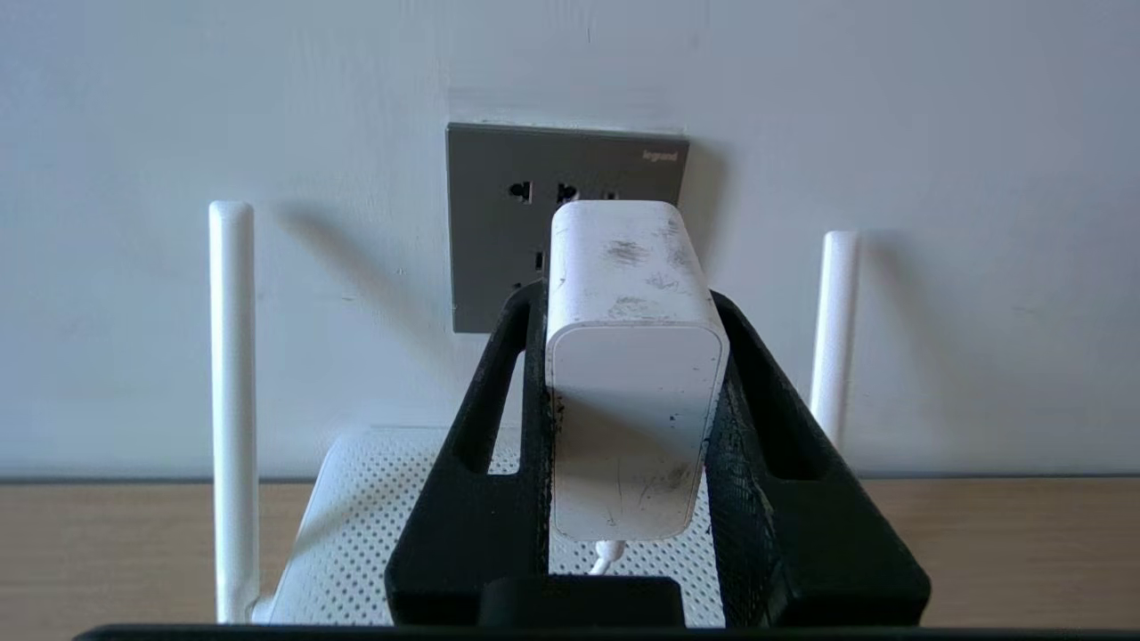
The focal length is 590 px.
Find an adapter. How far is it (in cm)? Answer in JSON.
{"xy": [632, 356], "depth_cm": 9.3}
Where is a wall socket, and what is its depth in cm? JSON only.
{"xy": [499, 232], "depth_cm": 22.5}
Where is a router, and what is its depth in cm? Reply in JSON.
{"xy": [356, 525], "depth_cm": 25.2}
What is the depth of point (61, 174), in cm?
21.4
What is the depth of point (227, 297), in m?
0.21
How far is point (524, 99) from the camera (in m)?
0.21
